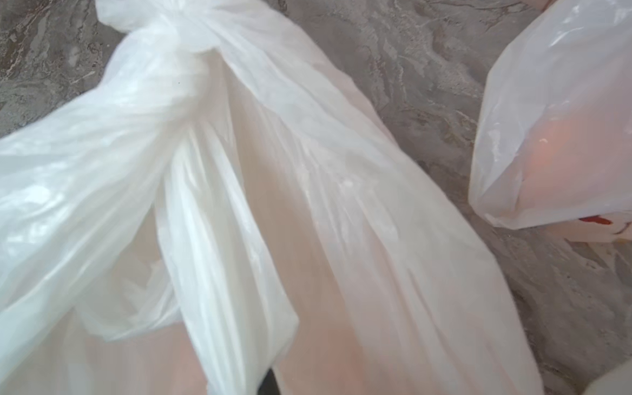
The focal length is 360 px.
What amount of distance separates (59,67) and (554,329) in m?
0.531

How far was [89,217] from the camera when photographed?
76mm

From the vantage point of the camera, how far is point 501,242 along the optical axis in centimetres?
32.8

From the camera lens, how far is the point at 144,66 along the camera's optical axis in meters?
0.083

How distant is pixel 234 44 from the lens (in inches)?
3.47

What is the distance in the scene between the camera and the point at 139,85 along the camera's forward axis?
8.1 centimetres

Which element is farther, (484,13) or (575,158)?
(484,13)

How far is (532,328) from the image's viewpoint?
0.299m

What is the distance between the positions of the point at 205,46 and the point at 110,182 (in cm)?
3.9

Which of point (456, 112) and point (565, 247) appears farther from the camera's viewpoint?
point (456, 112)

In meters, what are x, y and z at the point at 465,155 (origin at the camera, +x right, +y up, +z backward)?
(0.134, 0.038, -0.366)

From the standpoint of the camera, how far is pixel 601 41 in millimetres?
248

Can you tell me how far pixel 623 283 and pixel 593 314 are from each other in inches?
1.50

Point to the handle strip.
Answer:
[206, 256]

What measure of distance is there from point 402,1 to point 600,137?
0.287m

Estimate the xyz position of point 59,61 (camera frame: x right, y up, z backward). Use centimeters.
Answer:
(-30.7, 15.2, -38.2)

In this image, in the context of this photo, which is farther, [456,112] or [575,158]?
[456,112]

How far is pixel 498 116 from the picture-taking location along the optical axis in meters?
0.269
